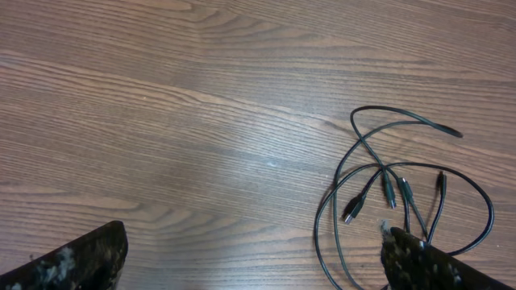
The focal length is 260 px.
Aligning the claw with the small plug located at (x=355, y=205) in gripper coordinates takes 5 in right and 6 in down.
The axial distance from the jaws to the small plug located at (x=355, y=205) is 9 in.
